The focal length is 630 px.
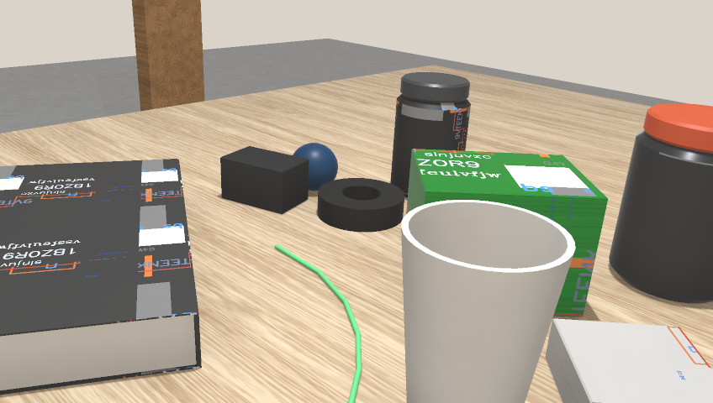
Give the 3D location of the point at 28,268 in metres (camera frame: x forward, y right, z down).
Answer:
(0.344, -0.179, 0.036)

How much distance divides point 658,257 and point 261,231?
277 mm

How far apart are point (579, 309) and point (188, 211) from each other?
0.304 meters

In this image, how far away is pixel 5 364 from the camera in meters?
0.295

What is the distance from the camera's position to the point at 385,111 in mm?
855

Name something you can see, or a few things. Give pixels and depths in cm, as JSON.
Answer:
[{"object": "jar", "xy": [428, 118], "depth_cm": 52.1}, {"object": "ball", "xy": [319, 164], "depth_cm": 54.0}, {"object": "block", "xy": [265, 179], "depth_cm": 50.8}]

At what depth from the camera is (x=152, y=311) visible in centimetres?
31.0

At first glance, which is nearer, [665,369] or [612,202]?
[665,369]

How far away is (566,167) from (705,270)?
0.107 meters

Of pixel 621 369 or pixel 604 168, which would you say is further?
pixel 604 168

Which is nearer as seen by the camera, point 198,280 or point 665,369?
point 665,369

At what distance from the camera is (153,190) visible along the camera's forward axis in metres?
0.459

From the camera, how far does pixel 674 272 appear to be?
400 mm

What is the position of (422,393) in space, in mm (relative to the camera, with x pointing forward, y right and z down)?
(267, 28, 81)

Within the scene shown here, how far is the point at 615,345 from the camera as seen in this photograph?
0.316 meters

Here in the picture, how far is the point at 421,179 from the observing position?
37.3 cm

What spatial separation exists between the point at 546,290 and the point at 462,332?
0.115ft

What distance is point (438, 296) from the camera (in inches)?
9.43
